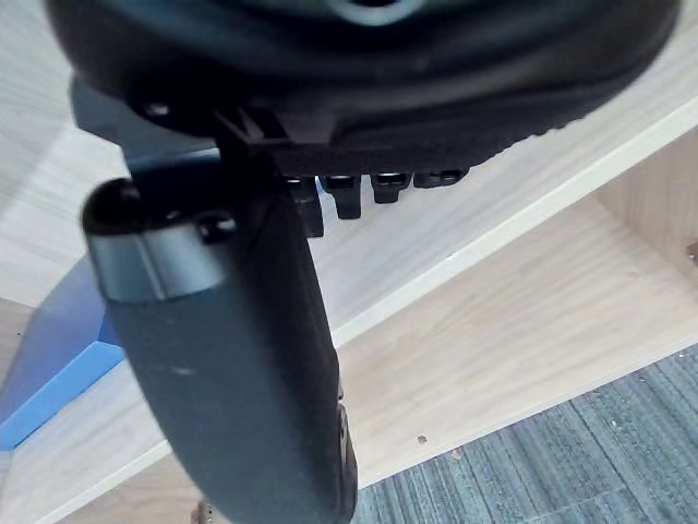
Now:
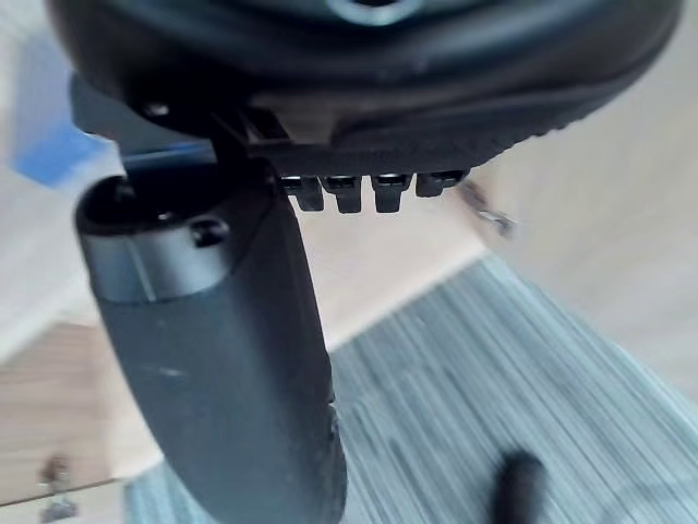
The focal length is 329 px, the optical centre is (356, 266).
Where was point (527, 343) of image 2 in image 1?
out of view
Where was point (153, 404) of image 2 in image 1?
on the gripper
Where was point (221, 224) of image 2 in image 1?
on the gripper
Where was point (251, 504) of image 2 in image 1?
moved
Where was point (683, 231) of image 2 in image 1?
out of view
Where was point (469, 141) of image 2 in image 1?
on the gripper
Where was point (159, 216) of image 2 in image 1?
on the gripper
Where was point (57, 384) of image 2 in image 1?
hidden
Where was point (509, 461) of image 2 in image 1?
out of view
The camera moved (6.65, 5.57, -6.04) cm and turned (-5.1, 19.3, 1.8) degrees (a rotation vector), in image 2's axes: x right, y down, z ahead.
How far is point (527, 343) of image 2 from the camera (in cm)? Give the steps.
Same point in image 1: out of view, so can't triangulate
Estimated depth ~ 55.7 cm
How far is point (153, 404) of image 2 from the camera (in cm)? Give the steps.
Same point in image 1: it moves with the camera, so can't triangulate
Estimated depth ~ 6.0 cm
